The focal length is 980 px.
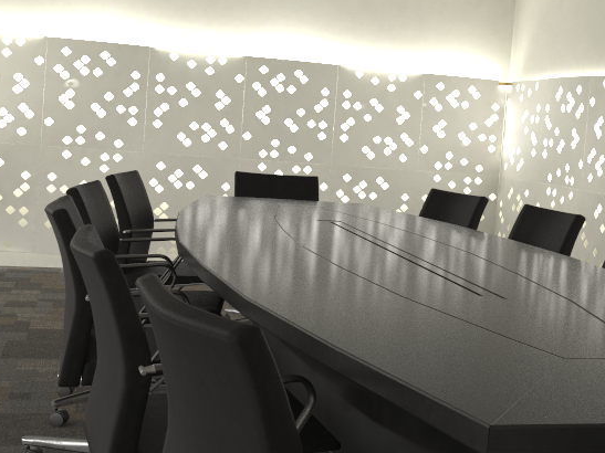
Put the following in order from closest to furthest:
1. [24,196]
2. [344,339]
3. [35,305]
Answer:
[344,339]
[35,305]
[24,196]

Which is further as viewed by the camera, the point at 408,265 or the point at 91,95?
the point at 91,95

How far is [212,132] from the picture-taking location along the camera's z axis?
20.9 feet

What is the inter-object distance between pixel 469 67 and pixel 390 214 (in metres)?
2.85

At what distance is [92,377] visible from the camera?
2535 mm

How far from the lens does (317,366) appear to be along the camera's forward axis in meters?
2.44

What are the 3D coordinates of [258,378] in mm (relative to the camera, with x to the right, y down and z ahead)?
(-54, 188, 1237)

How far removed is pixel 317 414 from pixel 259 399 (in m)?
1.21

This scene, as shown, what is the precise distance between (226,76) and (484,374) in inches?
194

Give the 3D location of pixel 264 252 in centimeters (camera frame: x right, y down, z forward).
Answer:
(-10, 7, 267)

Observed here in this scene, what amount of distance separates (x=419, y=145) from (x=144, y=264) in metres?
3.82

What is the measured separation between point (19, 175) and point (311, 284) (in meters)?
4.21

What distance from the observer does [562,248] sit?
11.6 ft

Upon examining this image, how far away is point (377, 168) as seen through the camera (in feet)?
21.1

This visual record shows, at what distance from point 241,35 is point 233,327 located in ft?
17.3

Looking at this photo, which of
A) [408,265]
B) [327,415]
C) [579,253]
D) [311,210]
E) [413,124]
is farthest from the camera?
[413,124]

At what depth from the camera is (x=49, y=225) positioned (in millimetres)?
6231

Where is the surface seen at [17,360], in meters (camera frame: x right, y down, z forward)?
(-1.11, 0.52, 3.98)

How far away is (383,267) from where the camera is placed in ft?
8.28

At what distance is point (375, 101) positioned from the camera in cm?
655

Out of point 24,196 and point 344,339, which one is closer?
point 344,339

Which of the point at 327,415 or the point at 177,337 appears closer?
the point at 177,337

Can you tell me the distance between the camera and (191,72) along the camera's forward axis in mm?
6161
